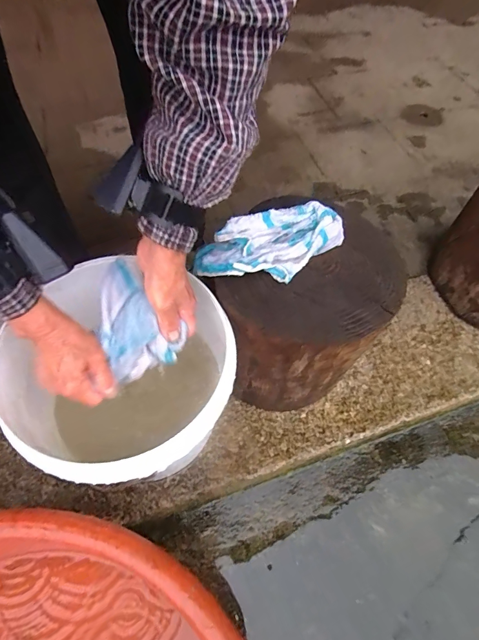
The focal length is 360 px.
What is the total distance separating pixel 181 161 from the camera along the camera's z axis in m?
0.302

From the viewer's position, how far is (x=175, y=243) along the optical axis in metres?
0.345

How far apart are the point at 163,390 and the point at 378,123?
1.152 meters

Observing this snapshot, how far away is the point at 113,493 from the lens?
56.3 cm

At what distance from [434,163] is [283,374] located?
3.160 ft

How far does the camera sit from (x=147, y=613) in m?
0.439

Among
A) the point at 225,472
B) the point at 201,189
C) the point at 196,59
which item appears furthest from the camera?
the point at 225,472

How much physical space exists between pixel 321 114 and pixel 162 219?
1096 mm

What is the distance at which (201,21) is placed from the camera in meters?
0.240

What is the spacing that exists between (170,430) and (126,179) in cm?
31.4

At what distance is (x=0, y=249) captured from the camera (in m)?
0.327

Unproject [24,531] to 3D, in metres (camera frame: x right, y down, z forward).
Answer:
(-0.212, 0.209, 0.356)

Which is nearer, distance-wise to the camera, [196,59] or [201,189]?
[196,59]

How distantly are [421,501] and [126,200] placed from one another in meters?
0.719

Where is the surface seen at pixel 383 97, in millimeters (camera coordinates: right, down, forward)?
(526, -808, 1313)

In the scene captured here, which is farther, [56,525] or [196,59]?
[56,525]

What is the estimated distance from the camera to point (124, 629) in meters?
0.430

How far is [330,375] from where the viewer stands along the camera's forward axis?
0.533 m

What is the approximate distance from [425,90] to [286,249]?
1.350 m

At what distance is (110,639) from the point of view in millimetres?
424

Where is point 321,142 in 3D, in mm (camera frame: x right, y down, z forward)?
(244, -530, 1077)

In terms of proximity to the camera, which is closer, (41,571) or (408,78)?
(41,571)

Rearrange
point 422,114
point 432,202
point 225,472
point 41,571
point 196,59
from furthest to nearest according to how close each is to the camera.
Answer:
1. point 422,114
2. point 432,202
3. point 225,472
4. point 41,571
5. point 196,59
